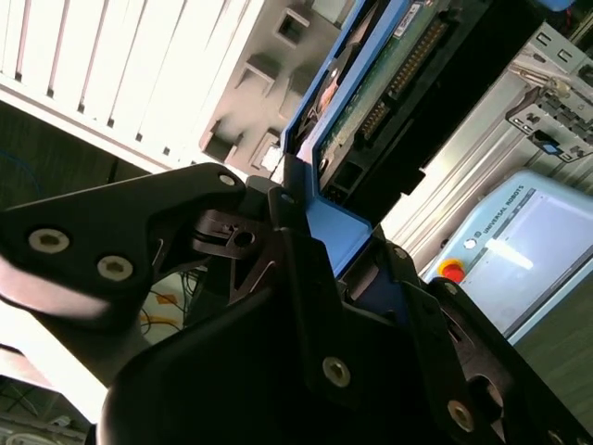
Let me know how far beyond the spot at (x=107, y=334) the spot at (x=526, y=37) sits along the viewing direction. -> 1.3 in.
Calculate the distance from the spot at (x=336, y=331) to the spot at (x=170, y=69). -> 18.0 in.
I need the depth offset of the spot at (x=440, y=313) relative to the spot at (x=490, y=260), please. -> -17.4 in.
